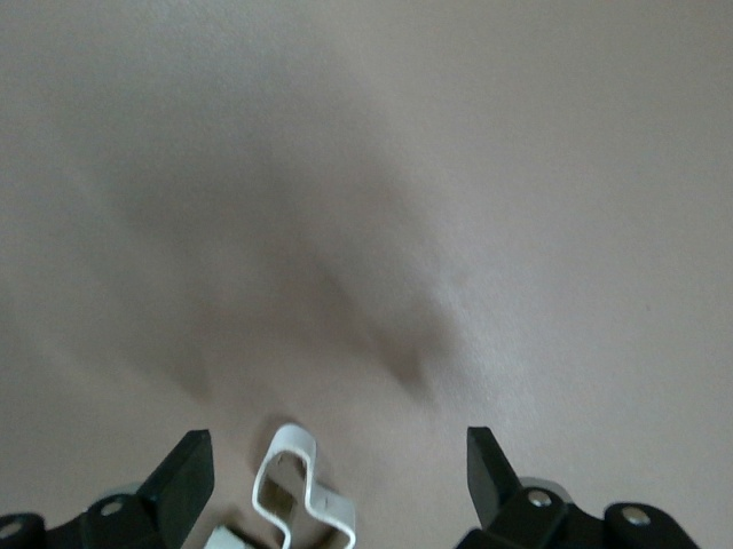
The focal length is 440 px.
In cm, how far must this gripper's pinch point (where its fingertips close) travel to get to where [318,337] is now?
4.0

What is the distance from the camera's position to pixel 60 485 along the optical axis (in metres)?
0.183

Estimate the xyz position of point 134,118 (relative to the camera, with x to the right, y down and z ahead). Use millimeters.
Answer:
(-91, -61, 170)

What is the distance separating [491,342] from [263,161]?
4.60 inches

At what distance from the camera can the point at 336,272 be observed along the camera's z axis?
7.00 inches

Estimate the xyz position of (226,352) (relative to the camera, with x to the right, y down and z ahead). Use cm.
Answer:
(-5.8, 3.1, 18.0)

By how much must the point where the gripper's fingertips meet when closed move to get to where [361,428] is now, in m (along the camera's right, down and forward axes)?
(0.007, 0.004, 0.021)

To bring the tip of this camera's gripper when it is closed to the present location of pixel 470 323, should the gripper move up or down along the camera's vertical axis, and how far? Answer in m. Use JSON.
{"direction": "up", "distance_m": 0.041}

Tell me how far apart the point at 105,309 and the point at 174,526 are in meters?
0.095

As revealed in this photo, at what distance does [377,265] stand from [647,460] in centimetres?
14.4

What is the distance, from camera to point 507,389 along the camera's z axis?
18.4 cm

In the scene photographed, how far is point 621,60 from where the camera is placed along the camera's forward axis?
0.567 ft

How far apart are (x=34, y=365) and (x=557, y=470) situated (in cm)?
22.2

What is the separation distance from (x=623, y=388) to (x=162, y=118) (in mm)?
217

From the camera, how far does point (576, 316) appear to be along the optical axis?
182mm

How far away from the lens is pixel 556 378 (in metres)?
0.184

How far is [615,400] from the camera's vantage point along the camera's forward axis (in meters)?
0.186

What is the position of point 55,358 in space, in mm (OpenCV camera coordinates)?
(-127, 33, 178)

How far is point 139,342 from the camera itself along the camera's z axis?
0.178 metres

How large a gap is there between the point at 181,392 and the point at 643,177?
207mm

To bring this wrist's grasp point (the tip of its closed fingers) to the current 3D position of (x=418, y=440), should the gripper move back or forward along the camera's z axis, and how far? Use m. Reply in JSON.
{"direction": "forward", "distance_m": 0.022}

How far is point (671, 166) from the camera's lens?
0.177 meters
